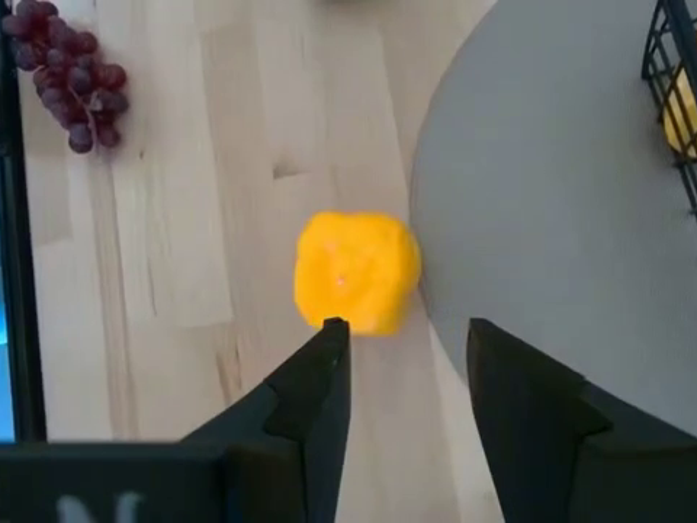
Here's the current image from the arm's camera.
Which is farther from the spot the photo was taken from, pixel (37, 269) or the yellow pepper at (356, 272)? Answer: pixel (37, 269)
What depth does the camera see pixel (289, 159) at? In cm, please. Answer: 33.6
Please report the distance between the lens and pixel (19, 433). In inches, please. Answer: 15.0
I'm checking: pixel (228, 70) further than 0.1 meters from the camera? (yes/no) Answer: Yes
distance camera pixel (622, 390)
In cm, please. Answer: 25.7
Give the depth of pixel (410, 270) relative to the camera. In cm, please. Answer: 22.9
